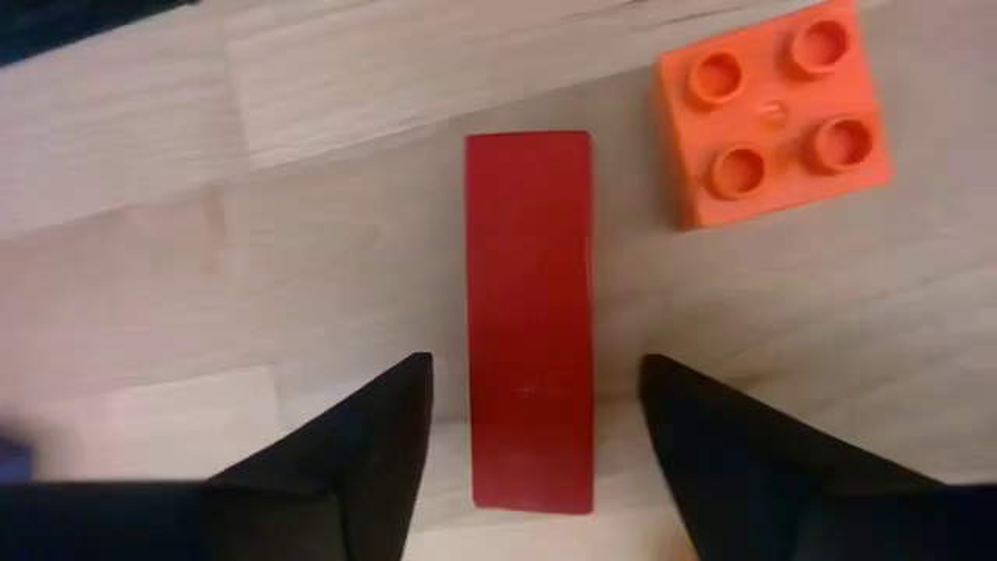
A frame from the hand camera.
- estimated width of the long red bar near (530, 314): 0.9 inches
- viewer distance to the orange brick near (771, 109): 3.2 inches
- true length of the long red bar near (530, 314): 2.7 inches
